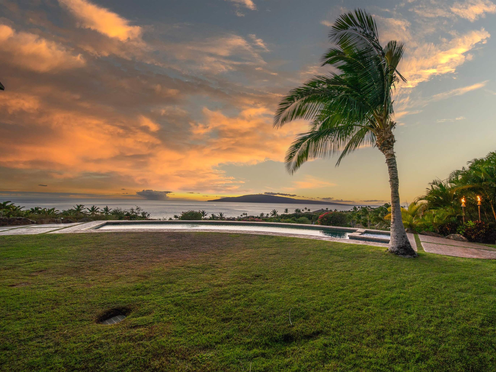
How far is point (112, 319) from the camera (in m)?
2.619
